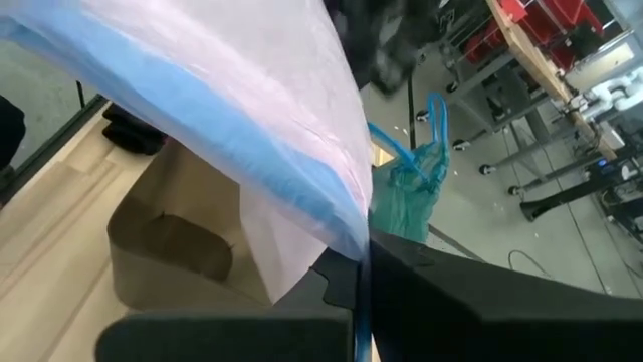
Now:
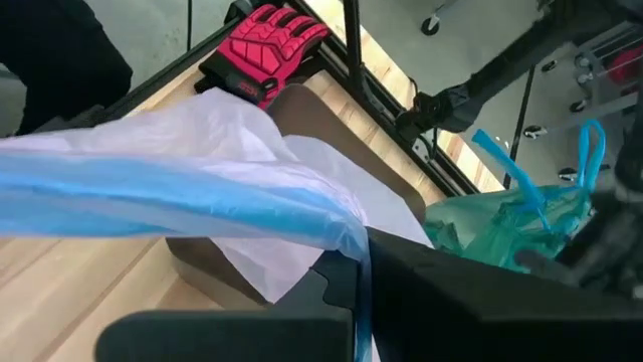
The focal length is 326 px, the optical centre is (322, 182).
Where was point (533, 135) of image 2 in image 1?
[424, 118]
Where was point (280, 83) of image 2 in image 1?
hidden
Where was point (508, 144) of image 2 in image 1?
[406, 130]
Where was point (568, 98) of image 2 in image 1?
[443, 81]
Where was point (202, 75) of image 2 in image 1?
[108, 122]
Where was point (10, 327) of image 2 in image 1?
out of view
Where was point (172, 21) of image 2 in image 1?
[51, 81]
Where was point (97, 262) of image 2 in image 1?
[45, 310]
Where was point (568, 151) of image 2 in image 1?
[454, 125]
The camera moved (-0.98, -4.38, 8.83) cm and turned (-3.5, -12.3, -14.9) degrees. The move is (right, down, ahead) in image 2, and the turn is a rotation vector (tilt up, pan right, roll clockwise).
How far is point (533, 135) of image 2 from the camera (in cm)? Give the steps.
Same point in image 1: (424, 118)
Lens distortion: small
With the camera's turn undone = (424, 118) rotated by (3.5, 12.3, 14.9) degrees = (527, 131)
Disparity in x = 527 − 533 = -6 px, too small to triangulate
Depth ≈ 272.5 cm
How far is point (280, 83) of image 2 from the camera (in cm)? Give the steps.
Same point in image 1: hidden, so can't triangulate
Depth ≈ 51.2 cm
